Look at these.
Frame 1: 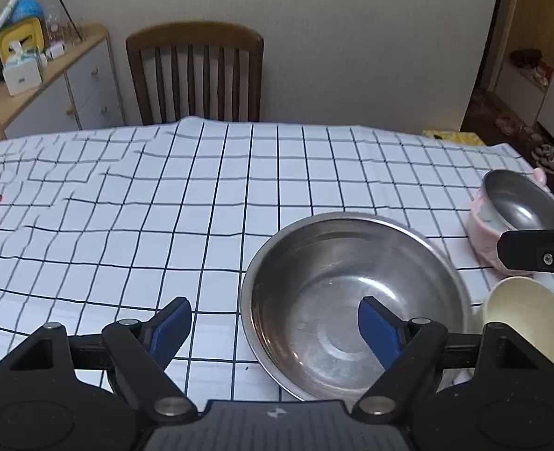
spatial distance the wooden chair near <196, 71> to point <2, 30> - 65 cm
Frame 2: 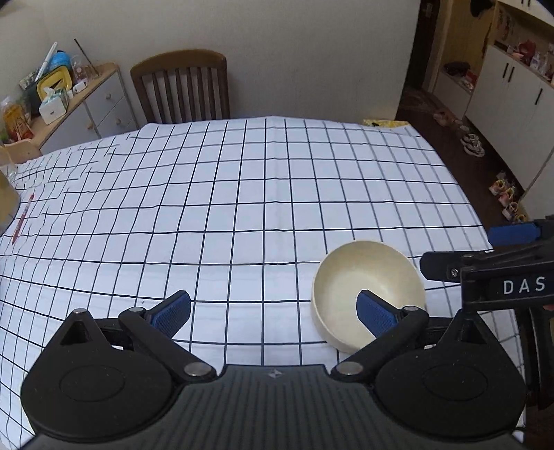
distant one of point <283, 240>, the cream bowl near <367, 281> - point <283, 240>
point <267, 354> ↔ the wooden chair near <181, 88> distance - 111 cm
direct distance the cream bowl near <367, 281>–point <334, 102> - 105 cm
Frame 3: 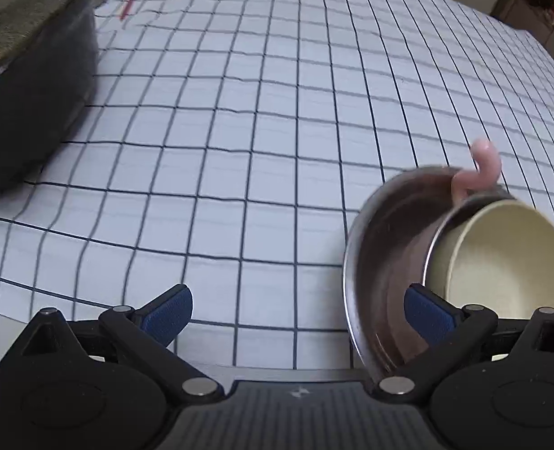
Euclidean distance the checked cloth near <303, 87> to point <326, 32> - 13 cm
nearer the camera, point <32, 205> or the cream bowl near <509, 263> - the cream bowl near <509, 263>
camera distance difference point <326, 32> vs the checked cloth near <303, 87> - 6 cm
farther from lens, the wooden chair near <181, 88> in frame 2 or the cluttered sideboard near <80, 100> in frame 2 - the wooden chair
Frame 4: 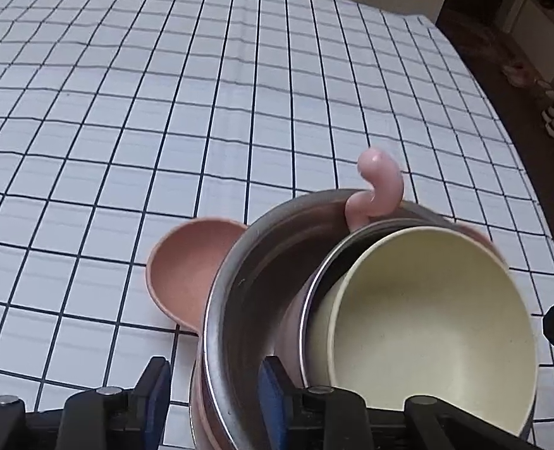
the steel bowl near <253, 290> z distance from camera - 23 cm
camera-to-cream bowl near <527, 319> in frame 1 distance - 28 cm
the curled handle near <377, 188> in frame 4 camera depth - 23 cm
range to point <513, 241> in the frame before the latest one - 17 cm
